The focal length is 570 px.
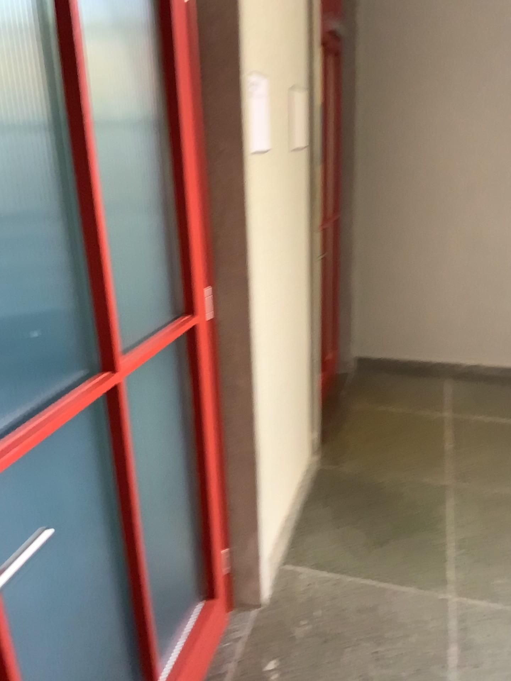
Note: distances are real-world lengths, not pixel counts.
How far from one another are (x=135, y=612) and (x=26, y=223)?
93cm

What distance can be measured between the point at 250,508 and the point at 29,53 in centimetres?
142

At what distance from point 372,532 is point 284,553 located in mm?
382

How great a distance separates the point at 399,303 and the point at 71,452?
314 cm

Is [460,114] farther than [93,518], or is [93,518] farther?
[460,114]

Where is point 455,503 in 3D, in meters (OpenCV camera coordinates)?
(0.87, 0.72, 2.49)

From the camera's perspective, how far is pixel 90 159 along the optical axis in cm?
97

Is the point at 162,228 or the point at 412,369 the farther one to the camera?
the point at 412,369

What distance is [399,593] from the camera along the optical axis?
79.2 inches

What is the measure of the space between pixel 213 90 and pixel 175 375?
30.1 inches

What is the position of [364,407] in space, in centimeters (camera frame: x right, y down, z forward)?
(66, 42, 346)

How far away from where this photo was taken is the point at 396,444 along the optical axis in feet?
9.86

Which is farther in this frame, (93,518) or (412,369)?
(412,369)

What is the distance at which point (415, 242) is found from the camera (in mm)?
3713

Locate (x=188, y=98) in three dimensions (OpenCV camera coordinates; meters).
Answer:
(-0.17, -0.61, 1.44)

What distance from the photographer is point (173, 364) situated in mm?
1644

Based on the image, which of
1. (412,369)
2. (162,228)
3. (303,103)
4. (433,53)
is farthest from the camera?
(412,369)

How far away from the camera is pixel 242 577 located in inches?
76.2

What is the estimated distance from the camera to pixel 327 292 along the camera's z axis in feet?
11.3

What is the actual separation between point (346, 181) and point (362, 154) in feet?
0.62

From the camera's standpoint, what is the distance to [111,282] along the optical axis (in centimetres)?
157

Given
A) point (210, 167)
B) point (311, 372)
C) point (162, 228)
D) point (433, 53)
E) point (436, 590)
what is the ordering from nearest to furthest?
point (162, 228) < point (210, 167) < point (436, 590) < point (311, 372) < point (433, 53)

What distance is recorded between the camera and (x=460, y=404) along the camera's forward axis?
11.3 feet
